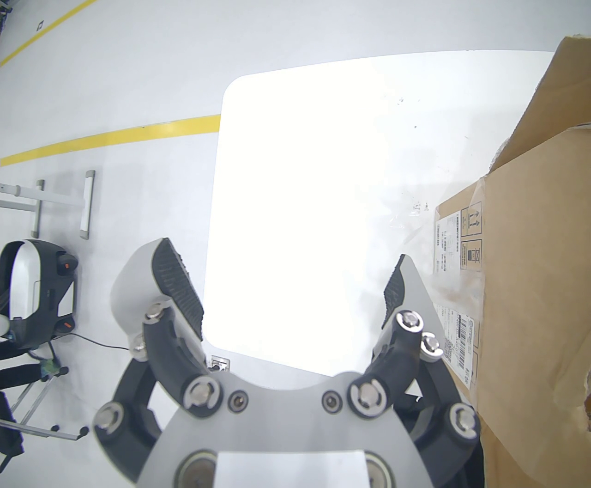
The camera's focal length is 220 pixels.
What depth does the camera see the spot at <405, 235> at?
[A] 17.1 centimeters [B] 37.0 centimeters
B
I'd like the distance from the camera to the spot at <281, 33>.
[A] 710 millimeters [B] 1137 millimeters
B
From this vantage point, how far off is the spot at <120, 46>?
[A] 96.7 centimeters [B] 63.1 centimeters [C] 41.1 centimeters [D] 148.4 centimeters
D
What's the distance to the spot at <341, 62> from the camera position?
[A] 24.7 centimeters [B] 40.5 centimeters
B
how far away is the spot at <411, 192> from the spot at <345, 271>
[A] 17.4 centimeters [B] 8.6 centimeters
A
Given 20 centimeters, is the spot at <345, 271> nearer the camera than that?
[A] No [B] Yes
A
